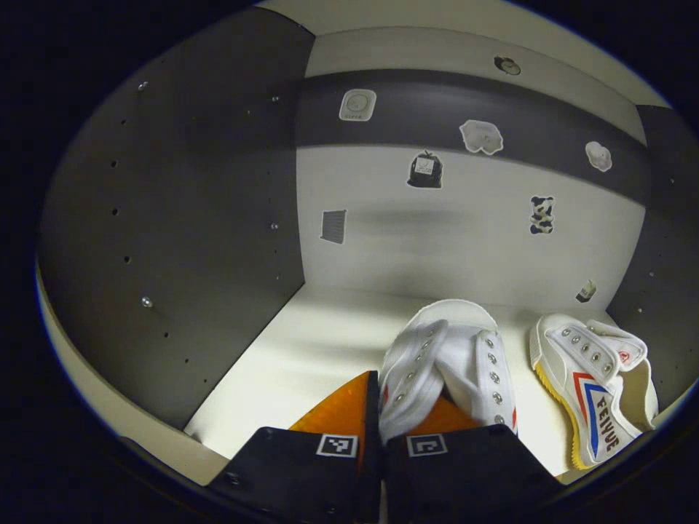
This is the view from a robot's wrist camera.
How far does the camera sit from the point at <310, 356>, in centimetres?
~20.6 cm
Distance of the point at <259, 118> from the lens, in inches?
~6.7 in
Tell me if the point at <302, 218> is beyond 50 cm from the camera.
no
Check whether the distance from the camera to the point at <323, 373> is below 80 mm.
no
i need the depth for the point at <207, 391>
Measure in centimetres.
~14.6 cm
